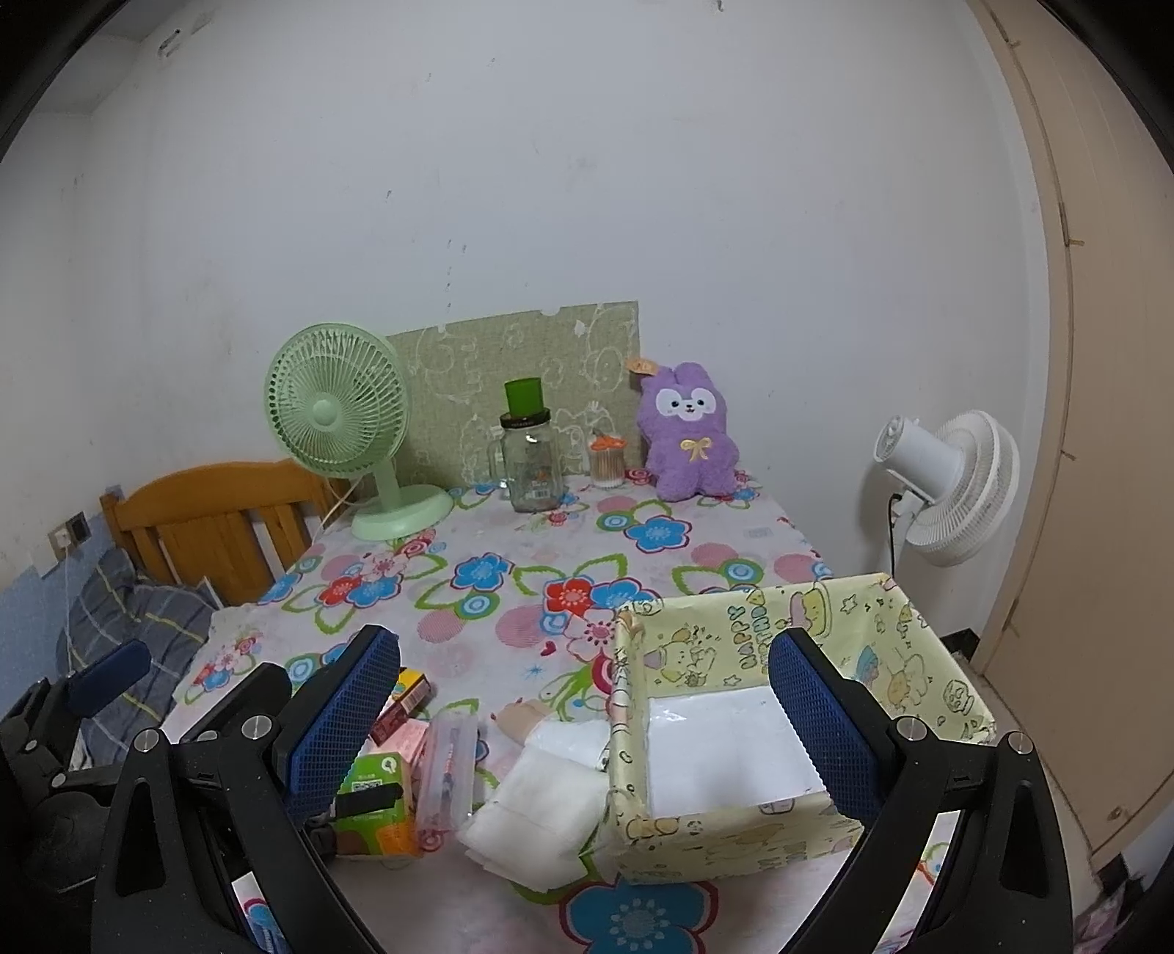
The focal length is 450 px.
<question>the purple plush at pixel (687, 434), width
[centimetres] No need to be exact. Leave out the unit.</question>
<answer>12</answer>
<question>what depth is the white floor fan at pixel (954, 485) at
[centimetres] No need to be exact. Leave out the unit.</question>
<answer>57</answer>
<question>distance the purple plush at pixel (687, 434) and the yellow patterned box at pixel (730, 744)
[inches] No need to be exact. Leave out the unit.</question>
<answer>18</answer>
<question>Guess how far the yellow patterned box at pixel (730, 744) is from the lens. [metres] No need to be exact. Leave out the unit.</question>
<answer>0.26</answer>
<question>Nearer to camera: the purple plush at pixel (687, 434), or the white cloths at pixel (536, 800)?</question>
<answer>white cloths</answer>
